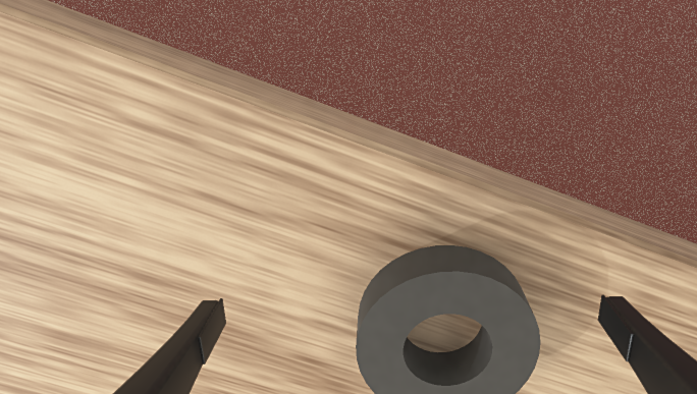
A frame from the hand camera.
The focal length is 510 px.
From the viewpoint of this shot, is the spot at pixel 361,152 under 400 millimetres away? yes
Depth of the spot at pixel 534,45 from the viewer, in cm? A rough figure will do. 88
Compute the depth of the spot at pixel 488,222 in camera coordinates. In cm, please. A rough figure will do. 18
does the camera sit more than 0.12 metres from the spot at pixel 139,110 yes
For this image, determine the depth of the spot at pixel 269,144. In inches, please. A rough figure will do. 7
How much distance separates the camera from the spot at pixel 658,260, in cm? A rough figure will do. 18
